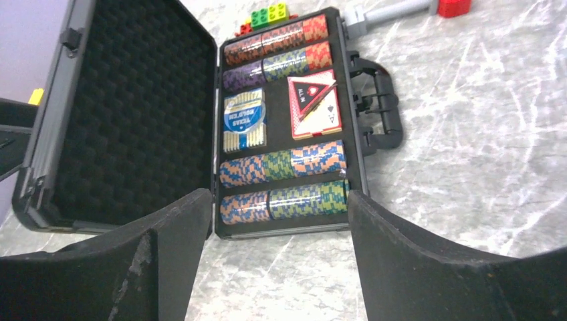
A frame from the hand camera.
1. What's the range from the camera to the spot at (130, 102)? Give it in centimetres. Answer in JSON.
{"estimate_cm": 35.2}
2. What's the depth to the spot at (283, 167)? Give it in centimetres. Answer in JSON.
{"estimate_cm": 37.4}
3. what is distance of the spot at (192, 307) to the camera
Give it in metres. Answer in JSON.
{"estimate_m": 0.428}
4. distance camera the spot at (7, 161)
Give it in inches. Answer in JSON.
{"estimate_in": 10.2}
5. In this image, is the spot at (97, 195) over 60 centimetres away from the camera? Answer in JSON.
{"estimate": false}
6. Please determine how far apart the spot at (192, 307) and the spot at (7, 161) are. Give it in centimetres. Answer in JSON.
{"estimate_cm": 29.7}
